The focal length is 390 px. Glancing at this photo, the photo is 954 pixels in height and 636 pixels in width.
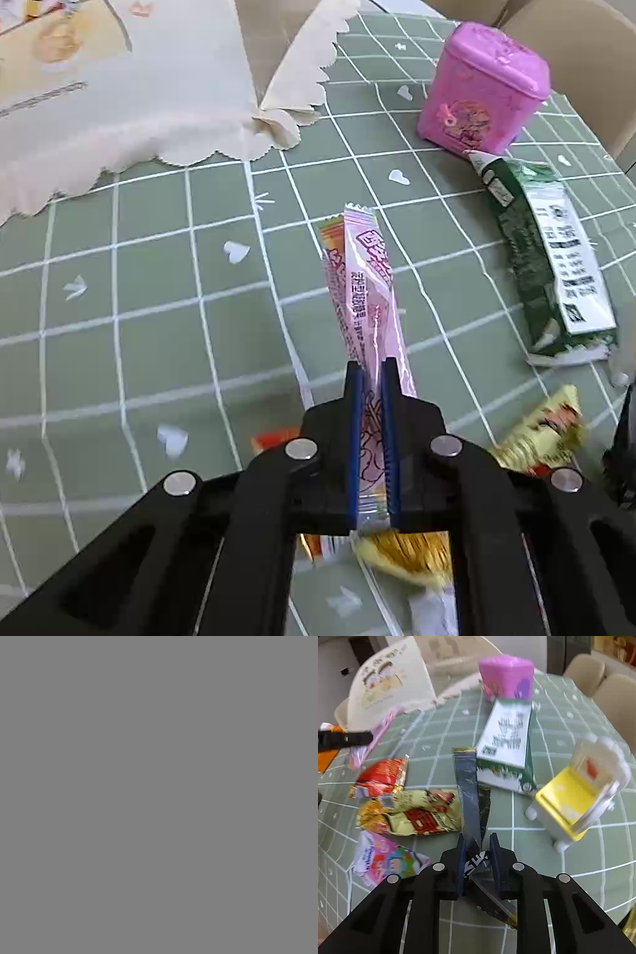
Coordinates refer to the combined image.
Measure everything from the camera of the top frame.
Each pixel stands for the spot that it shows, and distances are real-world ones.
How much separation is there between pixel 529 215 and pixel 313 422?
0.205 m

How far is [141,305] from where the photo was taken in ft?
0.633

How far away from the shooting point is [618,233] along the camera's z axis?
0.271 metres

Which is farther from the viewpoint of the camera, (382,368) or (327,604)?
(327,604)

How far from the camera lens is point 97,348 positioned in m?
0.180

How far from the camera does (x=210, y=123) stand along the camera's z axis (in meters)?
0.234

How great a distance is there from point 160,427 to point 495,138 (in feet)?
0.922

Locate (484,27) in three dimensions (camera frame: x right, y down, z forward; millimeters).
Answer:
(118, -217, 209)

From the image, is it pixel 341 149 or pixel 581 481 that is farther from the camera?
pixel 341 149

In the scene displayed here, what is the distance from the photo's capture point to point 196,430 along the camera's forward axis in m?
0.174

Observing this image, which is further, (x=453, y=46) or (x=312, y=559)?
(x=453, y=46)

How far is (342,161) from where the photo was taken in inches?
9.91

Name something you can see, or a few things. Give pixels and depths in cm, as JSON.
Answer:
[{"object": "round table", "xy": [131, 282], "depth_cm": 19.7}, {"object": "long pink plastic candy wrapper", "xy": [364, 282], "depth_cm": 12.9}, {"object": "pink lidded tin", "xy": [481, 89], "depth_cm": 20.7}]

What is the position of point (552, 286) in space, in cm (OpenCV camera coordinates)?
(13.9, -1.7, 20.0)

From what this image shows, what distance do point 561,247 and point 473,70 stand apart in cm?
13.2

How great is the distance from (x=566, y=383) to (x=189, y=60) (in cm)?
32.7

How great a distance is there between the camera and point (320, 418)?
9.3 cm

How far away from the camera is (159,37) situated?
0.619 ft
